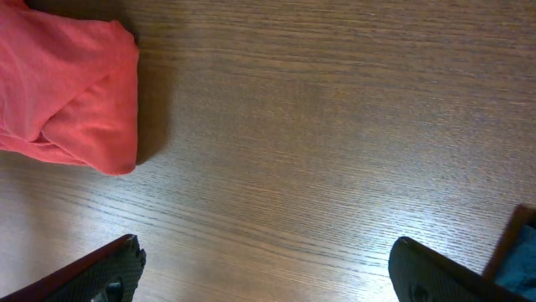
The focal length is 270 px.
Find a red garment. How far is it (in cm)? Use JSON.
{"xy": [69, 58], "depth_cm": 19.3}
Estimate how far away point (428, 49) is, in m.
0.185
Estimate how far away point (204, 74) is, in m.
0.227
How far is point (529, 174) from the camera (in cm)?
19.5
